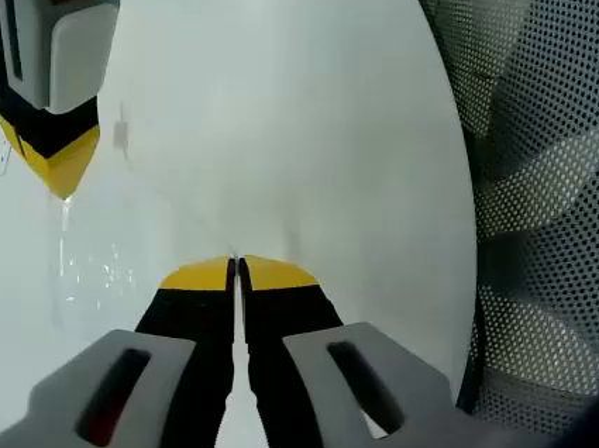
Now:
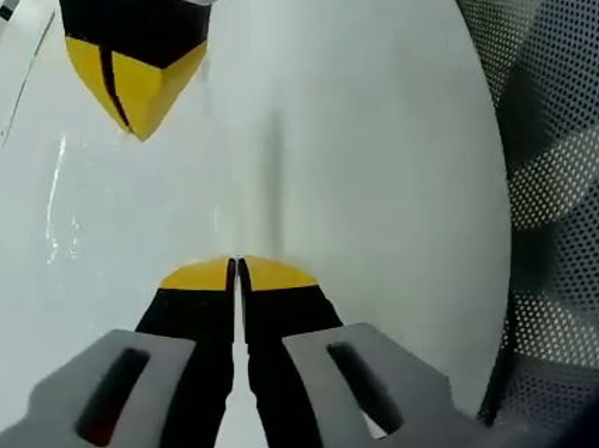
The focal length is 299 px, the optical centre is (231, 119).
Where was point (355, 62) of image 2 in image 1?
[328, 104]
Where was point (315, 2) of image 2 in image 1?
[291, 40]
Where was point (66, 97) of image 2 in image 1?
hidden
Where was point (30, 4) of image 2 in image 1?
hidden
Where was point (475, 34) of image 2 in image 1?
[450, 69]
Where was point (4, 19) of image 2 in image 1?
hidden
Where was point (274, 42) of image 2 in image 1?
[252, 83]
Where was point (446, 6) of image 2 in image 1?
[421, 40]
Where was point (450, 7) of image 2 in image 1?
[425, 41]
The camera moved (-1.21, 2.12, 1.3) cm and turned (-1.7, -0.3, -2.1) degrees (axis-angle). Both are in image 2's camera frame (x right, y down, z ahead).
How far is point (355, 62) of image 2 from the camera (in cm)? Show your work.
In image 1: (328, 104)
Lens distortion: too large to triangulate
Depth by eye ≈ 16.3 cm
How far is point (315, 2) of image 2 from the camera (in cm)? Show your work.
In image 1: (291, 40)
Lens distortion: too large to triangulate
Depth by eye ≈ 19.5 cm
